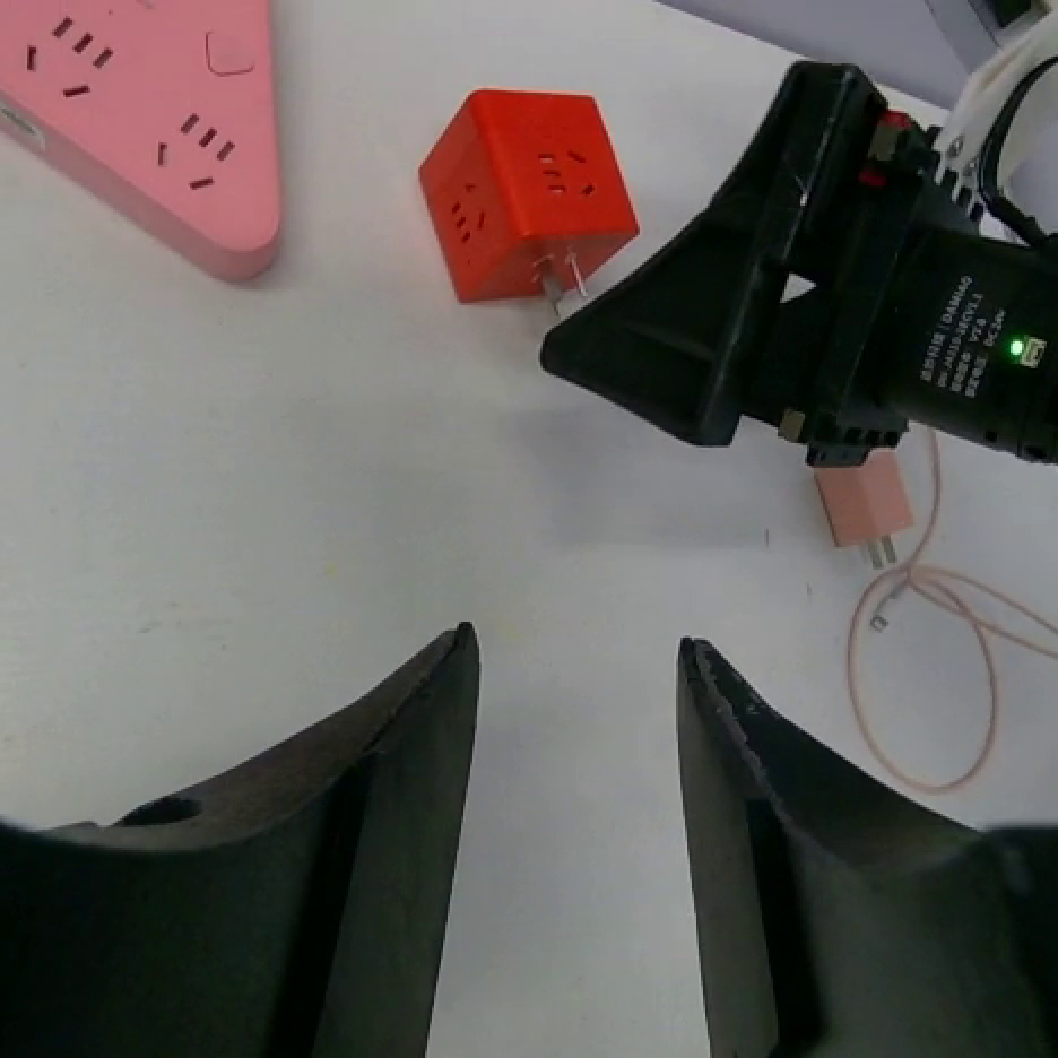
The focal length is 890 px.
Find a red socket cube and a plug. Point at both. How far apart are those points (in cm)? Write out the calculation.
Red socket cube: at (521, 181), depth ≈ 32.4 cm
Plug: at (869, 507), depth ≈ 44.6 cm
Gap in the image plane ≈ 19.9 cm
Depth gap = 44.6 - 32.4 = 12.2 cm
Total distance = √(gap in the image plane² + depth gap²) = √(19.9² + 12.2²) = 23.3 cm
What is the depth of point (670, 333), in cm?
25.9
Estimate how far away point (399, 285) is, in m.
0.354
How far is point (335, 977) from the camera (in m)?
0.075
